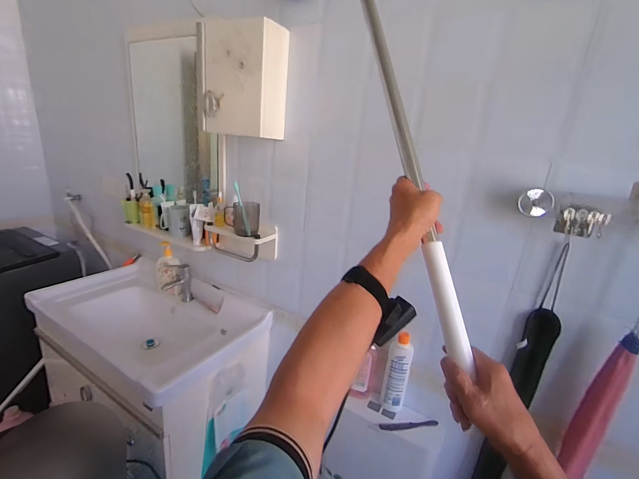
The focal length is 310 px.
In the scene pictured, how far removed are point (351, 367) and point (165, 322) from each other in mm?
1062

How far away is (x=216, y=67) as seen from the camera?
2.882ft

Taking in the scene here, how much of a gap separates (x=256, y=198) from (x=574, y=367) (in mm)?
956

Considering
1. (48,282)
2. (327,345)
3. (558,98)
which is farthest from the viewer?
(48,282)

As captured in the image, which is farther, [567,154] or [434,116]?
[434,116]

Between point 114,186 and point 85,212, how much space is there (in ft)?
0.677

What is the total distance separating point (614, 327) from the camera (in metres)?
0.617

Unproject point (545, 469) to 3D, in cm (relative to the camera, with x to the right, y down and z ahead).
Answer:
(23.1, 23.5, 31.3)

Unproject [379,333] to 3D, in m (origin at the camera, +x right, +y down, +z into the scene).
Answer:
(0.076, 0.120, 0.392)

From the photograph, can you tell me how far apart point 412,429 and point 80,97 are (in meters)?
2.090

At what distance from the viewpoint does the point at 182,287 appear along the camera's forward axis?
1269 millimetres

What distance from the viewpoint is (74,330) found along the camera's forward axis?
1.032 m

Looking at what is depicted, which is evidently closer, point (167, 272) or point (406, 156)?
point (406, 156)

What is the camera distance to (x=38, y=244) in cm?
155.0

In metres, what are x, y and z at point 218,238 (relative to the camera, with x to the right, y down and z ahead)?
(-0.386, -0.006, 1.169)

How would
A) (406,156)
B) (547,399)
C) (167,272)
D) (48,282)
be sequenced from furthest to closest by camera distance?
(48,282) → (167,272) → (547,399) → (406,156)

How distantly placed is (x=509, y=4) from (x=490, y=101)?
0.601 ft

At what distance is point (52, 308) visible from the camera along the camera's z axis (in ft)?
3.464

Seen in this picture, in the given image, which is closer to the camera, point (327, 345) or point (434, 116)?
point (327, 345)

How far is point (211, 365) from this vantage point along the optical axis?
3.079 feet

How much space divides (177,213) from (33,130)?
1.745 meters

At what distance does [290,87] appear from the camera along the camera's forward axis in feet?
2.984

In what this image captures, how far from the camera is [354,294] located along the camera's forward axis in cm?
36.7
